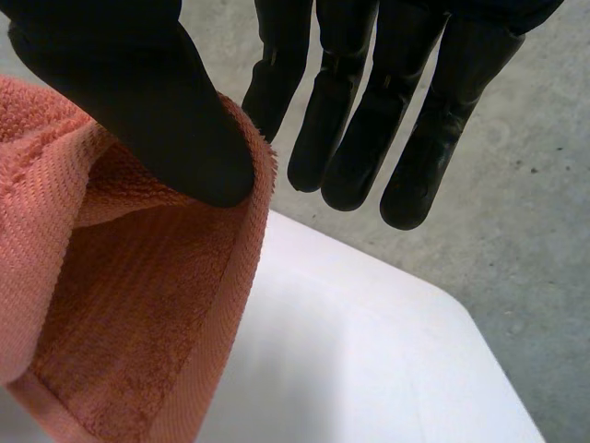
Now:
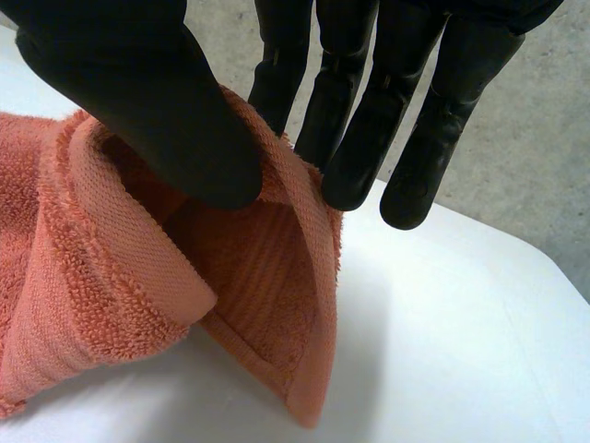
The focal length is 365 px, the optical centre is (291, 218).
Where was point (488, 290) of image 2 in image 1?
[397, 352]
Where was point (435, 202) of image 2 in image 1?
[358, 249]
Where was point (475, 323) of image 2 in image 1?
[377, 396]
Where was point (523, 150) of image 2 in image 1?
[439, 202]
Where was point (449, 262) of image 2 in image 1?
[361, 320]
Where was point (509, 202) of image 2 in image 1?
[428, 251]
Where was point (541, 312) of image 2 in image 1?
[449, 374]
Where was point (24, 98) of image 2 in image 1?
out of view
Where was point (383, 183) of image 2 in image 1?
[307, 228]
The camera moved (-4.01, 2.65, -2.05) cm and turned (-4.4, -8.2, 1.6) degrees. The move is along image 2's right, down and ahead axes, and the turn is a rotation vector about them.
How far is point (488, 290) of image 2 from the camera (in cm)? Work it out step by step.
In image 1: (397, 352)
Lens distortion: small
Without the rotation = (397, 352) rotated by (4.4, 8.2, -1.6) degrees = (456, 323)
Parallax in y = 323 - 290 = 33 px
Pixels from centre = 323 - 218 = 105 px
Depth = (focal length · move down - pixels from centre · move ahead) / parallax = (365 · 2.65 - 105 · (-2.05)) / 33 = (967.25 - (-215.25)) / 33 = 1182.5 / 33 = 35.8 cm
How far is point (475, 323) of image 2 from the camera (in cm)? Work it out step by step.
In image 1: (377, 396)
Lens distortion: small
Without the rotation = (377, 396) rotated by (4.4, 8.2, -1.6) degrees = (435, 366)
Parallax in y = 366 - 323 = 43 px
Pixels from centre = 366 - 218 = 148 px
Depth = (focal length · move down - pixels from centre · move ahead) / parallax = (365 · 2.65 - 148 · (-2.05)) / 43 = (967.25 - (-303.4)) / 43 = 1270.65 / 43 = 29.6 cm
